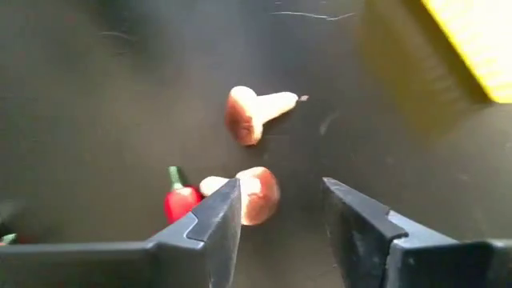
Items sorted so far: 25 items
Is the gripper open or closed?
The gripper is open.
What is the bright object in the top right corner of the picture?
It is a flat-looking yellow object, only partly in view.
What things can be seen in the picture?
There are two brown-capped mushrooms, a red pepper with a green stem, part of a yellow object, a dark surface and the black gripper fingers.
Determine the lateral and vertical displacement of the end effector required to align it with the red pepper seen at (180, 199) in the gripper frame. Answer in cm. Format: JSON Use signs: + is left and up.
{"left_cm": 5.2, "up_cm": -1.6}
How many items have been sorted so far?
25 items
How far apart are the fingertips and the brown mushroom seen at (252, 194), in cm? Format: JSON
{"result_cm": 2.9}
